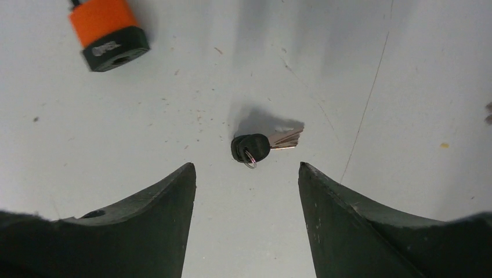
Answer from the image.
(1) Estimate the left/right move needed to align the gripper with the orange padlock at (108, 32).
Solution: Close to 95 mm to the left.
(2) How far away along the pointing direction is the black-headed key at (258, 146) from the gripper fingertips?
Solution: Approximately 36 mm.
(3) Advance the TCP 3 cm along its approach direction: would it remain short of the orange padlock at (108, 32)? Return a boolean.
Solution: true
